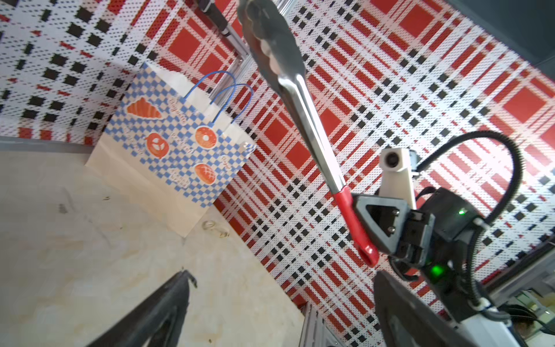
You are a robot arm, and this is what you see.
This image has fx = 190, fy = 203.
**Question:** what depth is the spot at pixel (262, 326) at
(A) 0.490 metres
(B) 0.228 metres
(C) 0.106 metres
(D) 1.055 metres
**Answer:** A

**Question:** Which is closest to the camera between the spot at pixel (256, 283) and the spot at pixel (192, 253)?
(A) the spot at pixel (192, 253)
(B) the spot at pixel (256, 283)
**Answer:** A

**Question:** Tell me how far into the scene the spot at pixel (152, 13) sits, measured from the camera.
(A) 0.928 metres
(B) 1.986 metres
(C) 0.202 metres
(D) 0.433 metres
**Answer:** D

